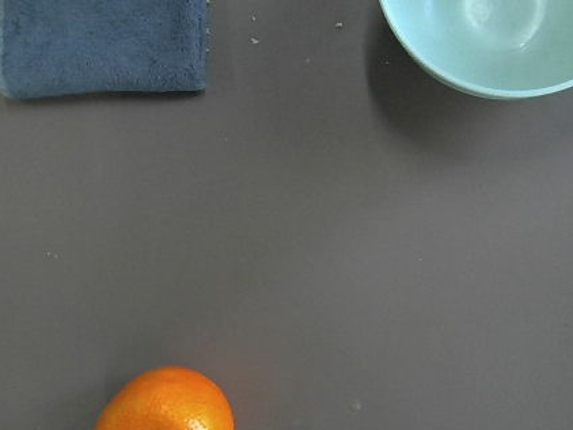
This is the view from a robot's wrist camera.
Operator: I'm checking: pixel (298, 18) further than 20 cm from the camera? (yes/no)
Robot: Yes
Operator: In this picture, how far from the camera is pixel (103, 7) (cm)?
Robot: 38.0 cm
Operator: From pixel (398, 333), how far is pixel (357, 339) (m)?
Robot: 0.023 m
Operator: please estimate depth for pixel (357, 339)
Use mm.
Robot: 352 mm
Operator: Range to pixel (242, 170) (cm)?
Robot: 37.0 cm
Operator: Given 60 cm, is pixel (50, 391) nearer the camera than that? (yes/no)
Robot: Yes
